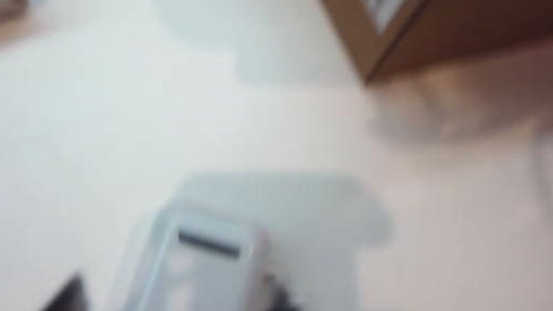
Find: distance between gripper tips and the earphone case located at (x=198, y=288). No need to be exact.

Approximately 3 in

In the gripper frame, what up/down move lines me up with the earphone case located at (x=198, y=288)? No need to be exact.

Down: 2 in

